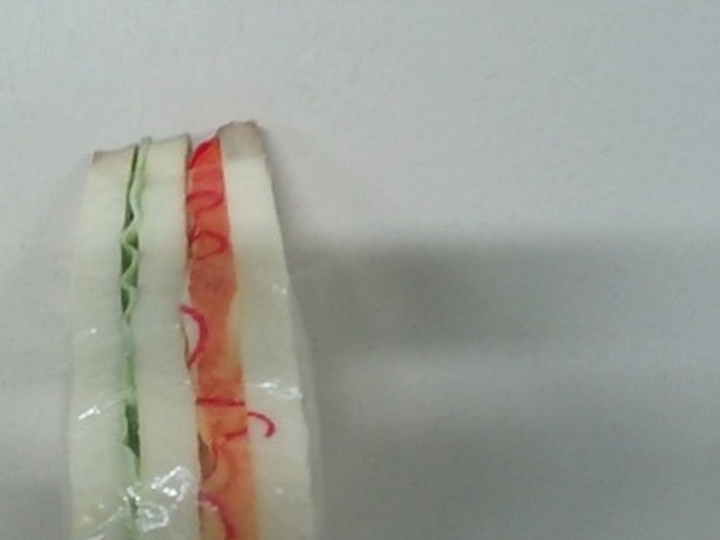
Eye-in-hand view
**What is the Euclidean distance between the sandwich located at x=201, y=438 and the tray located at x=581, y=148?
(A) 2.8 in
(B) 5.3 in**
B

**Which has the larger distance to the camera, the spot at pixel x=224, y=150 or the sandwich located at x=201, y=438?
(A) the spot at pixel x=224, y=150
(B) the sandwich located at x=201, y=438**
A

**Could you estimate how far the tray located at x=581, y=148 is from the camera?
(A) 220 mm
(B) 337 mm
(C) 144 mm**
A

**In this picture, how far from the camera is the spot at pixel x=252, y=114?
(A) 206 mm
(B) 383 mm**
A

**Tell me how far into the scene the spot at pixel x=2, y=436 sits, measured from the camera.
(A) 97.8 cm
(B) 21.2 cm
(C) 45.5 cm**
B

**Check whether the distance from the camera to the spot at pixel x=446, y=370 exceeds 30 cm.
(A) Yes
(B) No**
B

